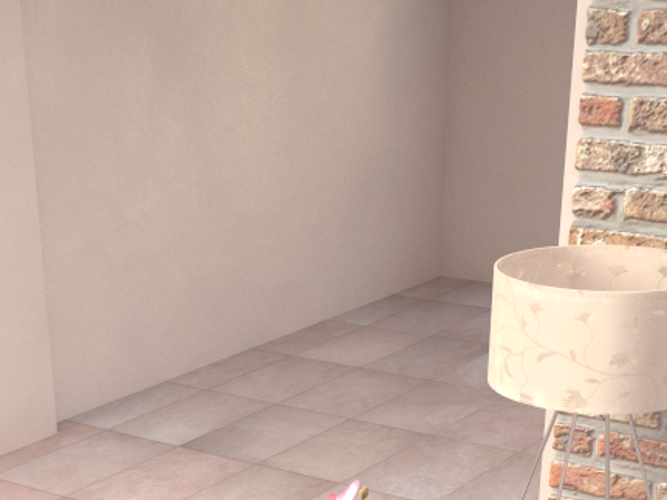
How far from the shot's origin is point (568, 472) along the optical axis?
292 centimetres

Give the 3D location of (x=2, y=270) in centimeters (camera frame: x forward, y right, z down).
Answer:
(409, -94, 5)

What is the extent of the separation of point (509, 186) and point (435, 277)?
0.51 meters

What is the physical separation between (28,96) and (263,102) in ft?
3.77

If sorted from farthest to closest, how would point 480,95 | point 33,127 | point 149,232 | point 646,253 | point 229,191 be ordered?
point 480,95 > point 229,191 > point 149,232 > point 33,127 > point 646,253

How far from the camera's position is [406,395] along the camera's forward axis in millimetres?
4700

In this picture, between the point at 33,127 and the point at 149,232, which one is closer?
the point at 33,127

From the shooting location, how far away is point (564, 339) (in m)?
2.43

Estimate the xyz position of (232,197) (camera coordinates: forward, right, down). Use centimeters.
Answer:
(511, -35, -17)

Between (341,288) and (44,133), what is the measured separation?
1770 mm

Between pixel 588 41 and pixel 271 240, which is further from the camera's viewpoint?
pixel 271 240

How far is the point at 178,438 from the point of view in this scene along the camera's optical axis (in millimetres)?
4275

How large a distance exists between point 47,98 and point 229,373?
3.83 ft

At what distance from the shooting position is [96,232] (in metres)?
4.53

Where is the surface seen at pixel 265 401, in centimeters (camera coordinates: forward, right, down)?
(464, -22, 48)

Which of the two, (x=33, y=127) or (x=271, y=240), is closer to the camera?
(x=33, y=127)

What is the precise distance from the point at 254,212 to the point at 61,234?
992 millimetres

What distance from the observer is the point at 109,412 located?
4536 mm

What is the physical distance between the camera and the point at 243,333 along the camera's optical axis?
524 cm

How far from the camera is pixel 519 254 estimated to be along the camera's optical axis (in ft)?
8.90

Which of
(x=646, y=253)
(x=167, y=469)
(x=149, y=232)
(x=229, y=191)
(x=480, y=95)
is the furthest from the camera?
(x=480, y=95)

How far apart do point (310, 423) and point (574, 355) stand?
6.80 ft

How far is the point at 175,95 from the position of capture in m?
4.80
